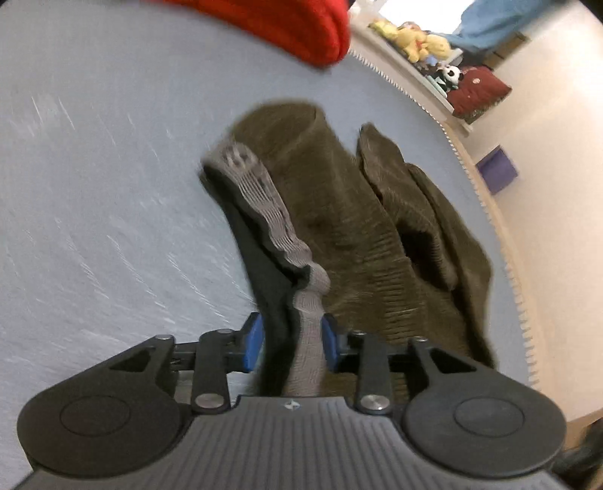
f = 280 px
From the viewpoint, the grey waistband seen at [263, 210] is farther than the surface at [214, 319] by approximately 0.052 meters.
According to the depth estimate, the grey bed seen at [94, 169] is 0.213 meters from the camera.
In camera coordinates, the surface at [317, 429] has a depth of 0.052 meters.
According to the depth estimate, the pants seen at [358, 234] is 0.314 meters from the camera.
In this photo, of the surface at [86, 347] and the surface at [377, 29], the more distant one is the surface at [377, 29].
